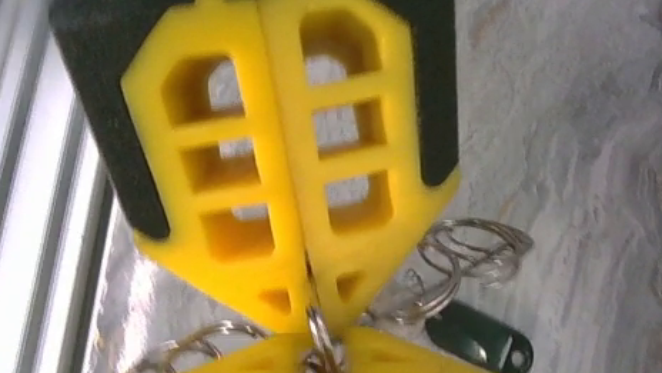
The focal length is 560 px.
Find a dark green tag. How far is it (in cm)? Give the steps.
Location: (477, 336)
Opposite edges: (434, 317), (531, 365)
Size in the image = √((531 - 434)² + (365 - 317)²) = 108 px
Actual size ≈ 4.5 cm
Depth = focal length · actual size / size in the image = 560 · 4.5 / 108 = 23.3 cm
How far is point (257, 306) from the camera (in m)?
0.091
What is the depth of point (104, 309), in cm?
24.9
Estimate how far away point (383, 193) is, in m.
0.089
